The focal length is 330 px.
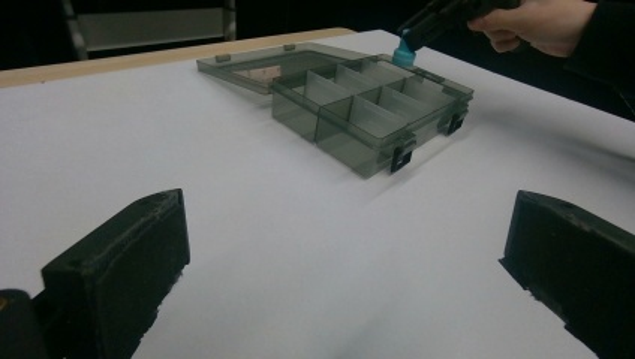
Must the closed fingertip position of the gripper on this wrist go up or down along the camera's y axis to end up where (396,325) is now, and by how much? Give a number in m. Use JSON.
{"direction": "down", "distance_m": 0.074}

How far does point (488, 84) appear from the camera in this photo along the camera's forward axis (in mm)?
513

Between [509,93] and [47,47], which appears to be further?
[47,47]

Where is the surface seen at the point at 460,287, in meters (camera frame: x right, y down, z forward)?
(0.091, 0.069, 0.206)

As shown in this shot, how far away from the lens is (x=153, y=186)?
0.236m

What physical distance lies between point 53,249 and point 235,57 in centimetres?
32.6

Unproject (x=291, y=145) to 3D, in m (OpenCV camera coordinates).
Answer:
(-0.024, -0.031, 0.300)

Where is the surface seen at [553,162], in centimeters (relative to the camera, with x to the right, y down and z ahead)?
(25.6, -1.9, 35.0)

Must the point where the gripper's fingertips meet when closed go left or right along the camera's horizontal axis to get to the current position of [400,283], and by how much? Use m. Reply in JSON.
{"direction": "right", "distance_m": 0.042}

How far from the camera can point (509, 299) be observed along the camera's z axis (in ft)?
0.671

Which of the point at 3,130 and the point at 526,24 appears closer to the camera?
the point at 3,130

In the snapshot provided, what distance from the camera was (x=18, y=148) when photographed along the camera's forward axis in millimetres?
245

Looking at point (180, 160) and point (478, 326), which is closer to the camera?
point (478, 326)

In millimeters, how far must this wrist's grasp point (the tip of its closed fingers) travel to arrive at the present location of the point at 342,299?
97

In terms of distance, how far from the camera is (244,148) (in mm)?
288

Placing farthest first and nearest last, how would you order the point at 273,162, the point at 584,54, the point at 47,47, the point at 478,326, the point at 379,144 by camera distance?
the point at 47,47
the point at 584,54
the point at 273,162
the point at 379,144
the point at 478,326

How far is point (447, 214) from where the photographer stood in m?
0.259

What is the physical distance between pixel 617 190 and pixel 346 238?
301 millimetres

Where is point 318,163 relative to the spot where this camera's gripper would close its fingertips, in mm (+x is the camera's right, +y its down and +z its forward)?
(-9, -22, 173)

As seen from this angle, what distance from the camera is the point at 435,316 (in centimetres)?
18.8

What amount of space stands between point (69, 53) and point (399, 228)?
1571mm

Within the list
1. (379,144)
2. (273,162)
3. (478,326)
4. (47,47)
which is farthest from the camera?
(47,47)

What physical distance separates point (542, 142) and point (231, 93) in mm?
367

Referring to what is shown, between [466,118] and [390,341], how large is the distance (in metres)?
0.316

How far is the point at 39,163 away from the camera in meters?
0.236

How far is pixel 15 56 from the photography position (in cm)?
108.0

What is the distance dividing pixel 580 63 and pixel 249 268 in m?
0.407
